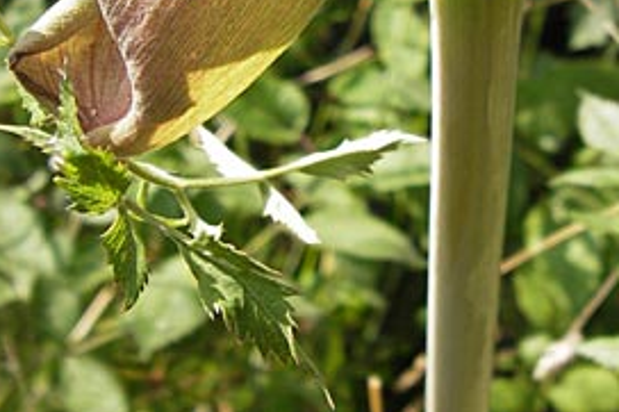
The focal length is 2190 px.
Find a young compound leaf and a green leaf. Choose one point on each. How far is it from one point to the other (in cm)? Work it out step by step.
Young compound leaf: at (244, 297), depth ≈ 28.4 cm
Green leaf: at (353, 155), depth ≈ 30.4 cm
Offset across the image ≈ 2.2 cm
Depth offset = 30.4 − 28.4 = 2.0 cm
Distance = √(offset across the image² + depth offset²) = √(2.2² + 2.0²) = 3.0 cm
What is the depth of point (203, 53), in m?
0.285
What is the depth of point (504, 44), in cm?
32.3
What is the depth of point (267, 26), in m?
0.286
